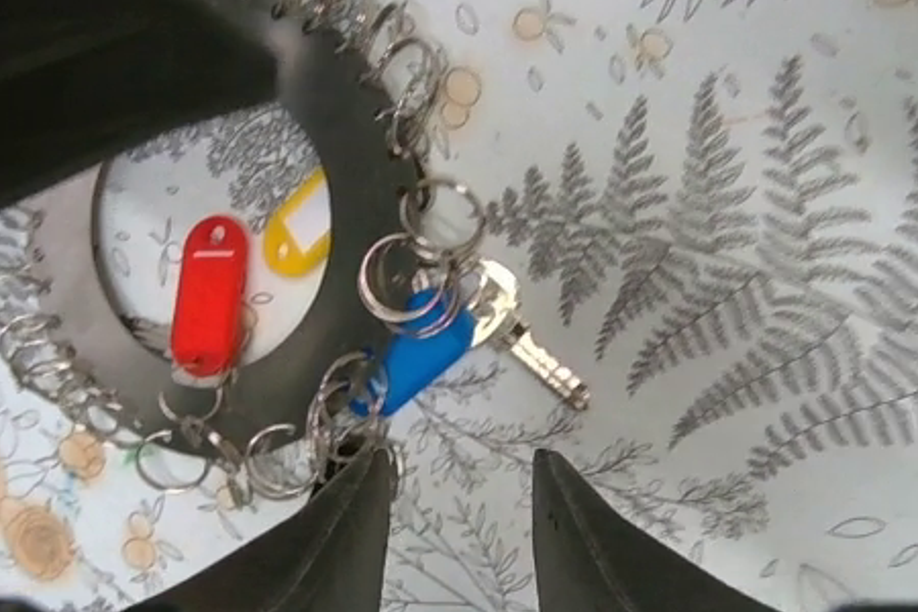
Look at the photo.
[request] For someone standing across from the camera and looking straight back at it, is the blue tag at <413, 360> to the left or right of the red key at <213, 268>?
[reply] left
[request] Which half of the photo should I crop off to remove the red key at <213, 268>, left or right?
[reply] left
